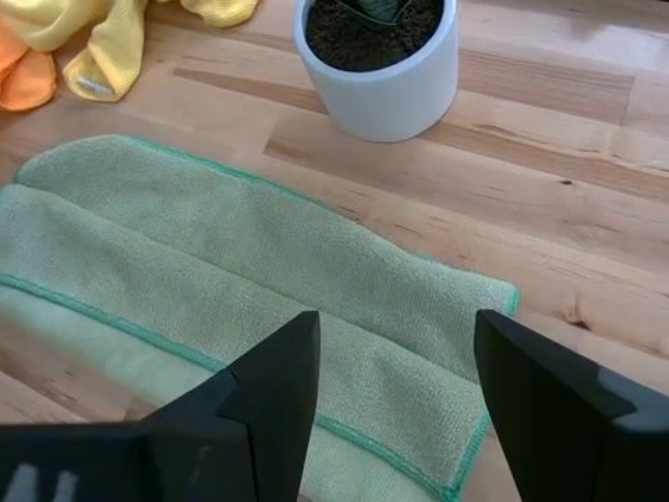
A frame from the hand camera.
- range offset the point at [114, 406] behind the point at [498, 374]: 23.4 centimeters
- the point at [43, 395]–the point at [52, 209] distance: 14.9 centimeters
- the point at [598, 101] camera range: 28.8 centimeters
